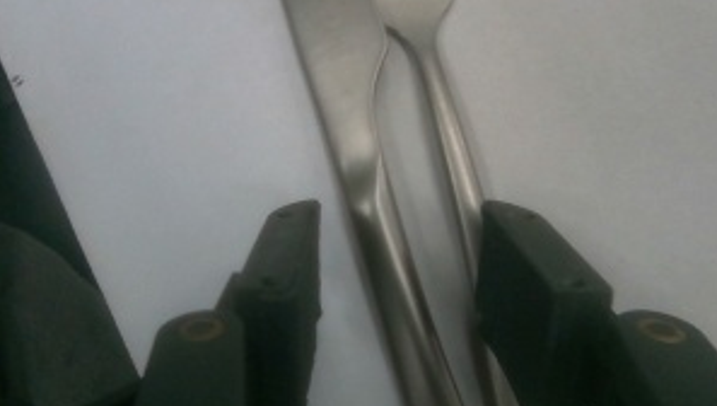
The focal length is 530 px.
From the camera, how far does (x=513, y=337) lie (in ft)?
0.27

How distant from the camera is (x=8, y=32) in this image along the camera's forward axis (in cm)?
13.1

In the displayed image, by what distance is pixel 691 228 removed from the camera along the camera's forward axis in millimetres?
115

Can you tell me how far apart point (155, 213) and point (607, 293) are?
9.8 centimetres

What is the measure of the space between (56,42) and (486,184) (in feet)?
0.36

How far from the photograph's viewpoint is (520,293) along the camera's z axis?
3.12 inches

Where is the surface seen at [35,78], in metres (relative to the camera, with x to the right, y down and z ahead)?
(-0.080, -0.031, 0.129)

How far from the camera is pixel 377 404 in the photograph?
0.12 metres

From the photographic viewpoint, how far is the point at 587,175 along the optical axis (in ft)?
0.39

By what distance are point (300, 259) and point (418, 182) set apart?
49mm

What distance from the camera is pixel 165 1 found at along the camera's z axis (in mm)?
129

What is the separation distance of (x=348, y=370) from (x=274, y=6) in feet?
0.29

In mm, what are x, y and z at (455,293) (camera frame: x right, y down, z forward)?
(22, 20, 118)

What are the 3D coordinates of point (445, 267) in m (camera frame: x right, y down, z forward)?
(0.020, 0.014, 0.118)

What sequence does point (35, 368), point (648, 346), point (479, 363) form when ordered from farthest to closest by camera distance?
point (35, 368) → point (479, 363) → point (648, 346)

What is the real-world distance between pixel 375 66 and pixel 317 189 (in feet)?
0.10

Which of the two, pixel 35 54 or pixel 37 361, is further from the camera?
pixel 37 361

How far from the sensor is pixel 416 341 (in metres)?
0.12

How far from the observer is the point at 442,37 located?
0.12m

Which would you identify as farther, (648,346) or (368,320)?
(368,320)

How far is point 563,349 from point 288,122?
79 mm

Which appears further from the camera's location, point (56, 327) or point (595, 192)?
point (56, 327)

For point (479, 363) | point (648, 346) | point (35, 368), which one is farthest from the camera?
point (35, 368)
